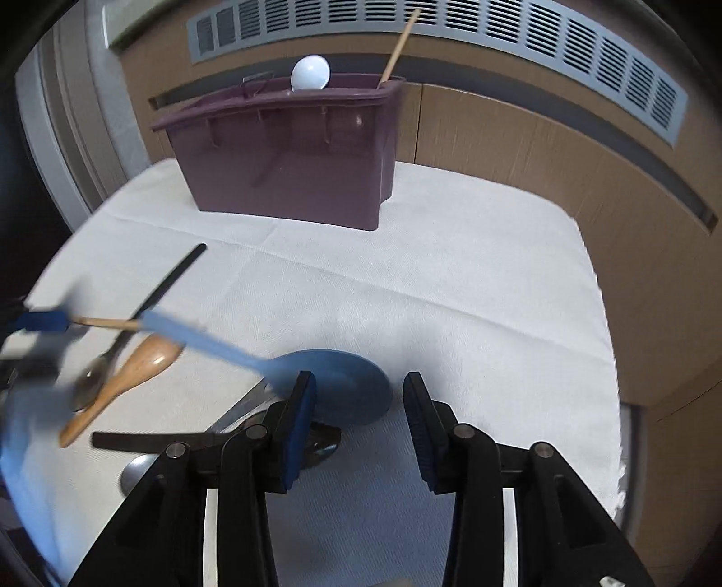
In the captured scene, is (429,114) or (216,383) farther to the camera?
(429,114)

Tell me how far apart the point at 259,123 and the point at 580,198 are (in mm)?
336

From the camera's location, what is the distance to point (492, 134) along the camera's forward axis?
22.5 cm

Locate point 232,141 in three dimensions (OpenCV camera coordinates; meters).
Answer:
(-0.093, -0.121, 0.162)

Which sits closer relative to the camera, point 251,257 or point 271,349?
point 271,349

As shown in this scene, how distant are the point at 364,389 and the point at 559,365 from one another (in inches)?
5.12

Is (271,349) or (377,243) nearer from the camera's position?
(271,349)

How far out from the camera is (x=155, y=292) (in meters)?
0.181

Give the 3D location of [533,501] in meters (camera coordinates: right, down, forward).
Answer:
(0.046, 0.052, 0.049)

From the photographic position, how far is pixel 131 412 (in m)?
0.128

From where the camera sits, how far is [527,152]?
0.223 m

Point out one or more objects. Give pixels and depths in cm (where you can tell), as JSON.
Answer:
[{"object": "white spoon", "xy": [309, 73], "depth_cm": 16.6}, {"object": "purple utensil bin", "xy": [289, 149], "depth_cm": 16.4}, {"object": "grey vent", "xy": [496, 27]}, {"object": "chopstick", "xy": [401, 44]}, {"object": "blue spoon", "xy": [334, 384], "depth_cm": 13.7}]

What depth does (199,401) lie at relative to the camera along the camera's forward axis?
137 millimetres

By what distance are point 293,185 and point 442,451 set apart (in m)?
0.195

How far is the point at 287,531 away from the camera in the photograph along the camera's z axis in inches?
3.97

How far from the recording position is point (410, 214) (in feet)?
0.734

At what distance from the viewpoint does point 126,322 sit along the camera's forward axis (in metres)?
0.162

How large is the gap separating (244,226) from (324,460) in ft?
0.635
